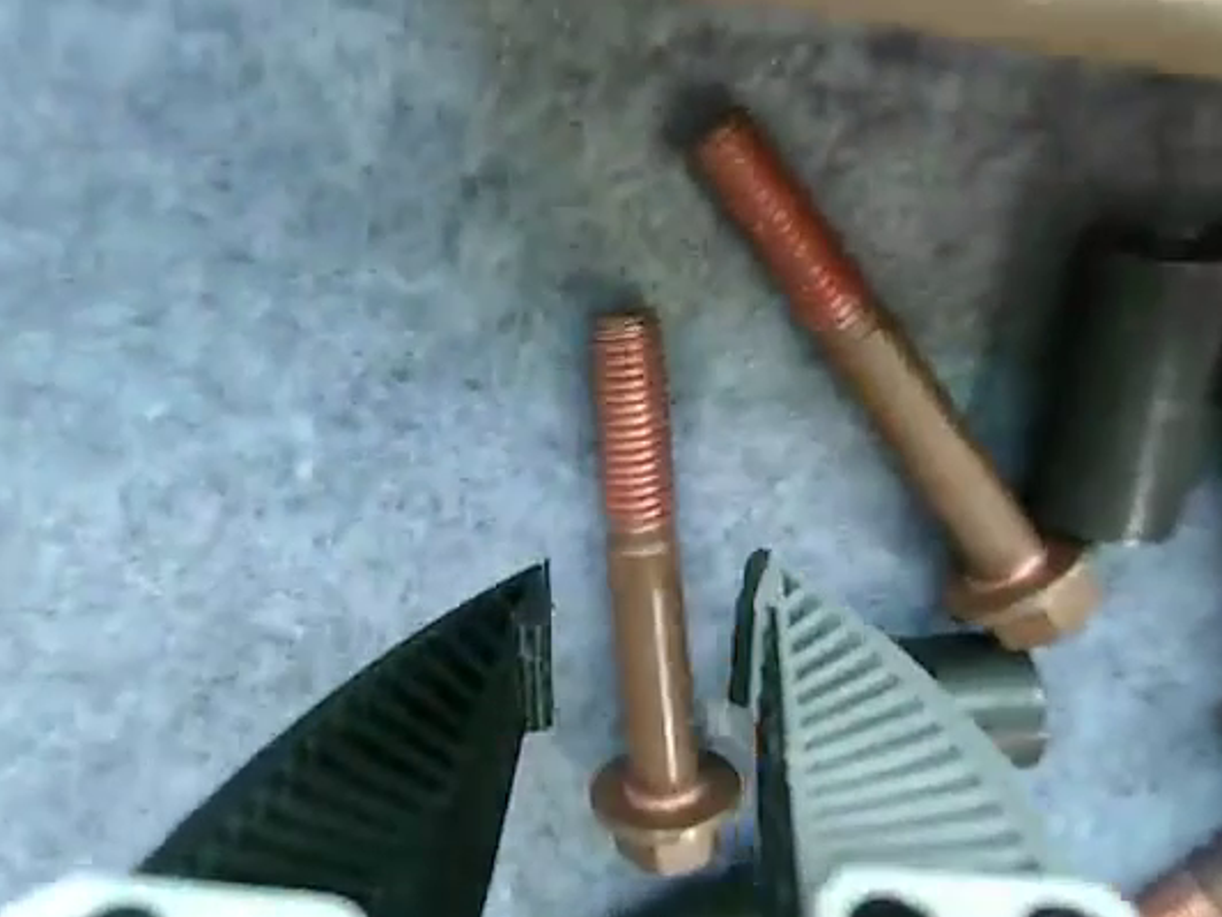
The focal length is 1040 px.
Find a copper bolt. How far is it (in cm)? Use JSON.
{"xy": [630, 419], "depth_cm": 11.9}
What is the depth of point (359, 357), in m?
0.12
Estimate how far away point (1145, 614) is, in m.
0.13
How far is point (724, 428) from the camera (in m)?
0.12
